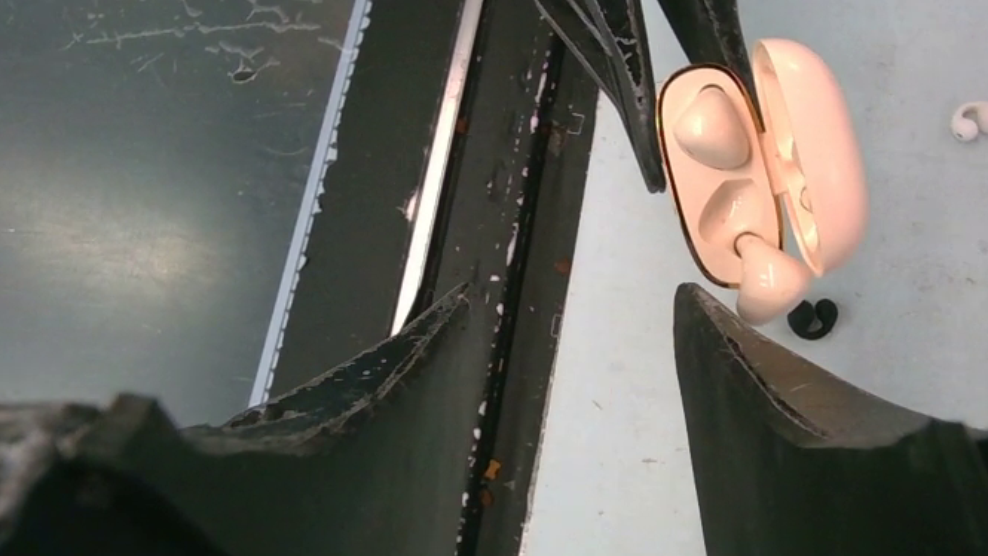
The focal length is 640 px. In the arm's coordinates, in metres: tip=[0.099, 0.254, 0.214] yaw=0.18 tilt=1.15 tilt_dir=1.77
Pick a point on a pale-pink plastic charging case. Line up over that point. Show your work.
Pale-pink plastic charging case: pixel (798, 182)
Going straight down, the gripper lands at: (593, 355)
Offset right in the image ≈ 0.049 m
Offset up in the image ≈ 0.022 m
Image right, in the arm's axes = (cos(yaw), sin(yaw)) = (cos(0.18), sin(0.18)) = (0.984, 0.179)
Image up, in the arm's axes = (-sin(yaw), cos(yaw)) = (-0.179, 0.984)
Move = offset right × image right + offset up × image up = 0.049 × (0.984, 0.179) + 0.022 × (-0.179, 0.984) = (0.044, 0.030) m
Goal = tip + move = (0.099, 0.254) + (0.044, 0.030) = (0.143, 0.284) m
Distance to move = √(0.044² + 0.030²) = 0.053 m
Already lined up (within 0.02 m)? 0.053 ≥ 0.02, so no
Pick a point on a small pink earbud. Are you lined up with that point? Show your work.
Small pink earbud: pixel (771, 275)
Going straight down, the gripper lands at: (593, 355)
Offset right in the image ≈ 0.042 m
Offset up in the image ≈ 0.002 m
Image right, in the arm's axes = (cos(yaw), sin(yaw)) = (cos(0.18), sin(0.18)) = (0.984, 0.179)
Image up, in the arm's axes = (-sin(yaw), cos(yaw)) = (-0.179, 0.984)
Move = offset right × image right + offset up × image up = 0.042 × (0.984, 0.179) + 0.002 × (-0.179, 0.984) = (0.041, 0.009) m
Goal = tip + move = (0.099, 0.254) + (0.041, 0.009) = (0.140, 0.263) m
Distance to move = √(0.041² + 0.009²) = 0.042 m
Lined up (within 0.02 m)? 0.042 ≥ 0.02, so no
